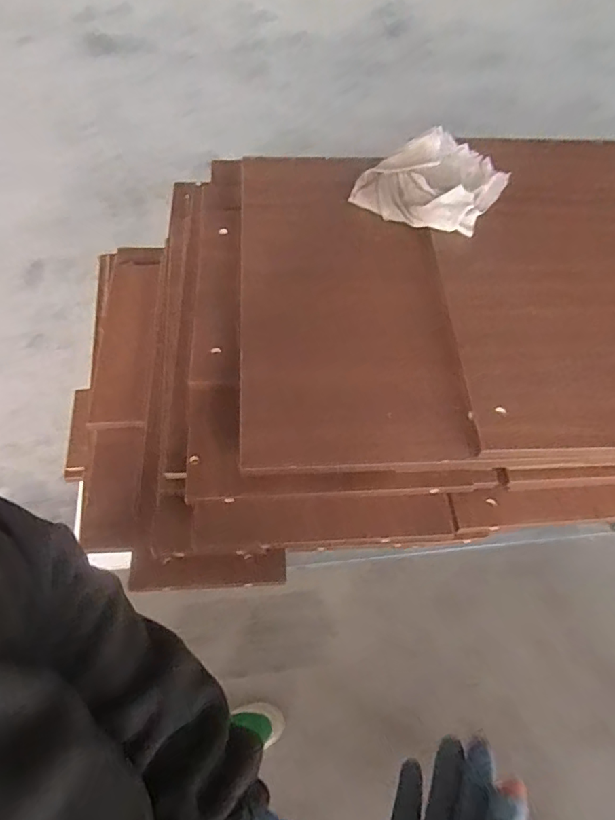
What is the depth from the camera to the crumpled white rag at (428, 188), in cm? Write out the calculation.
Edges: (365, 170), (470, 237)
Physical size parallel to the image plane ≈ 19.5 cm
Apparent size = sqrt((470 - 365)^2 + (237 - 170)^2) = 125 px
Focal length ≈ 520 px
Distance = focal length * physical size / apparent size = 520 * 19.5 / 125 = 81.1 cm
